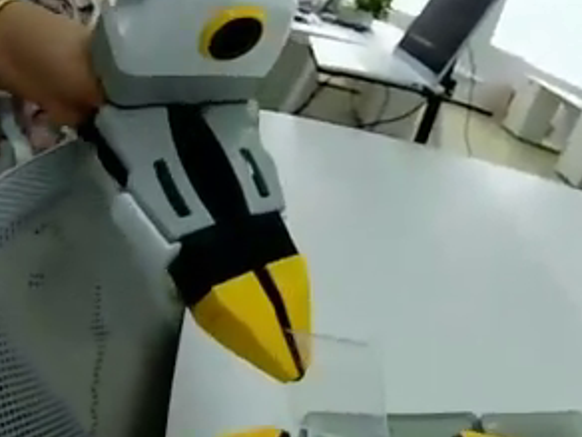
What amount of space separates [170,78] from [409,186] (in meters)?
0.52

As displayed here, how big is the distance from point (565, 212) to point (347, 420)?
0.76m

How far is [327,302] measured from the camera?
0.37 m

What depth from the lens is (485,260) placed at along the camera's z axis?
0.49 m

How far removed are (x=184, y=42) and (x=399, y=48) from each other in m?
1.04

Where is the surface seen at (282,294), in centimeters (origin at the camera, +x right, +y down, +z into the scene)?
(-0.4, 3.0, 16.8)

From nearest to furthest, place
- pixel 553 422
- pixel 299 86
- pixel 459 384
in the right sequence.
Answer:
pixel 553 422 → pixel 459 384 → pixel 299 86

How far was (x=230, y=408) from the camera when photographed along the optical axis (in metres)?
0.27

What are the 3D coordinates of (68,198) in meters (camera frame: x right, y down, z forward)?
(-0.135, -0.014, 0.230)

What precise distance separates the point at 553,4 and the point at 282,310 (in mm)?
5530

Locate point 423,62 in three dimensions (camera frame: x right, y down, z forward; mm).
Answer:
(288, -359, 880)

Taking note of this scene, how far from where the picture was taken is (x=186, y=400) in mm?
263

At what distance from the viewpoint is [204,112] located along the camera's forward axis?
18.7 centimetres

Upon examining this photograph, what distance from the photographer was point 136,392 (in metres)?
0.26

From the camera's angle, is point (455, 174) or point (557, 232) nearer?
point (557, 232)

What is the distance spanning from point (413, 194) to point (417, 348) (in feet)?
1.01

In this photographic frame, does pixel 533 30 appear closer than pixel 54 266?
No

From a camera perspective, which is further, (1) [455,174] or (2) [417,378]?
(1) [455,174]

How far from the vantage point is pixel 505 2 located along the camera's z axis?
402.8 cm

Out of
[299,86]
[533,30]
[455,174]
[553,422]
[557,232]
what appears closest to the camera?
[553,422]

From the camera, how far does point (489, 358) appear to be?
0.34m

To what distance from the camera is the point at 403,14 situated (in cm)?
423.4

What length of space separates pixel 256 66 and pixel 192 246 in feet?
0.27
